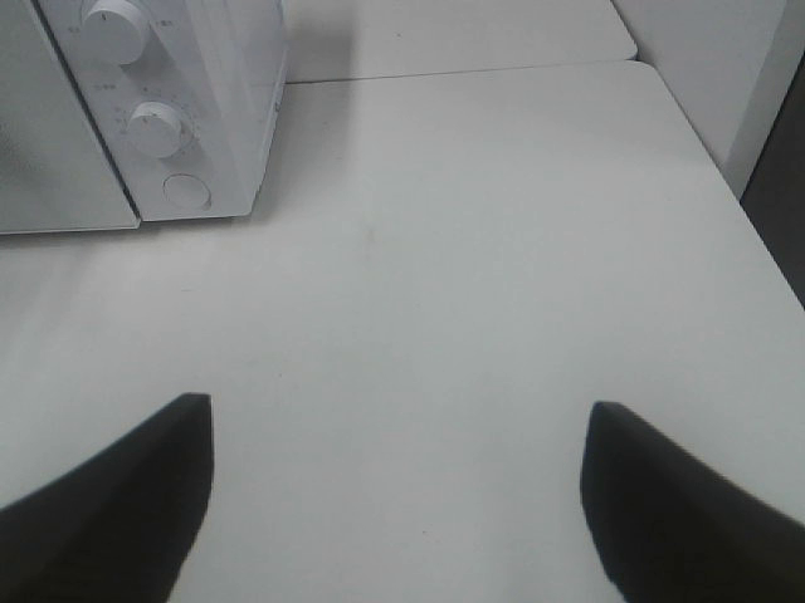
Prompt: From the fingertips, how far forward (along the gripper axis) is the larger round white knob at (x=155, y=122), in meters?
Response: That'd be 0.355 m.

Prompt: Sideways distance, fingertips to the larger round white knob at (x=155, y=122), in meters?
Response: For the larger round white knob at (x=155, y=122): 0.165 m left.

